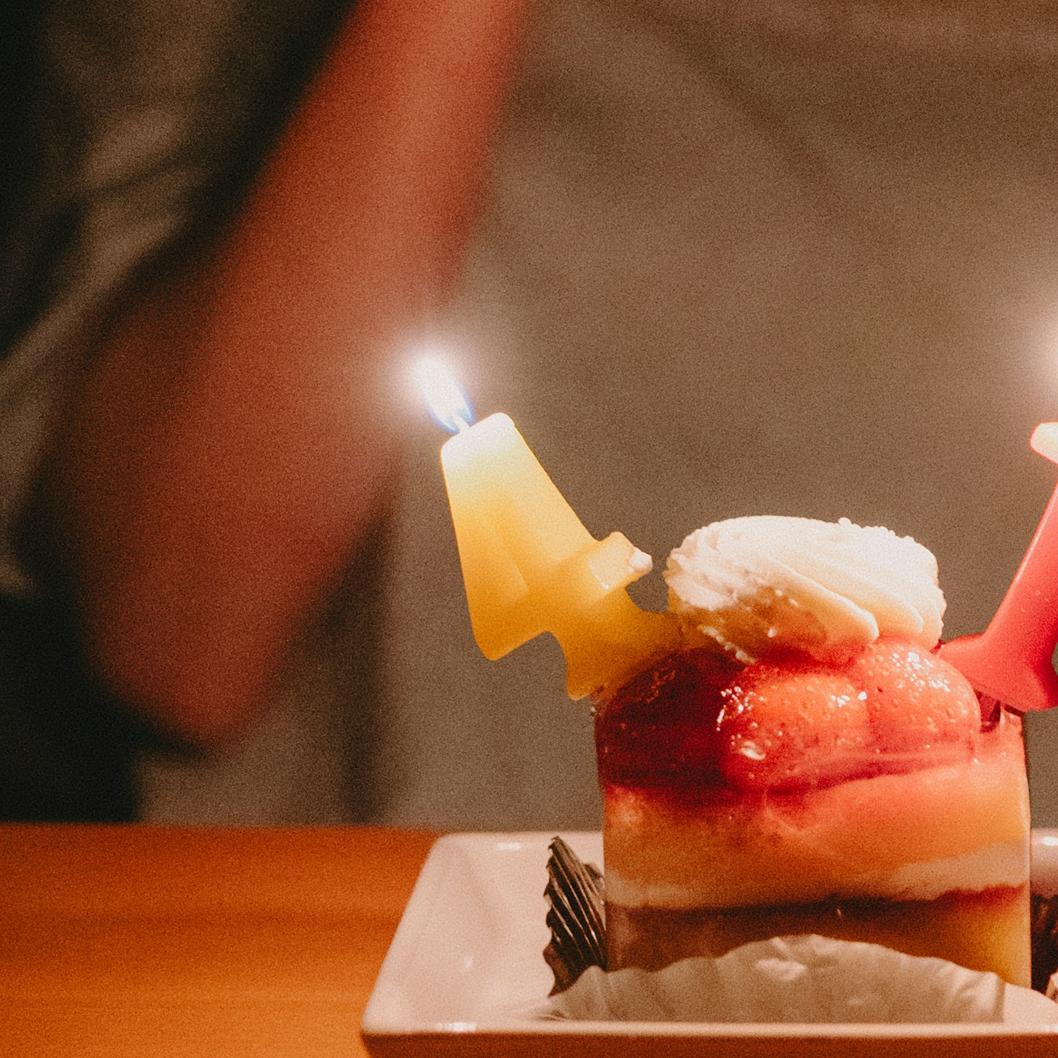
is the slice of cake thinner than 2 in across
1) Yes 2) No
2
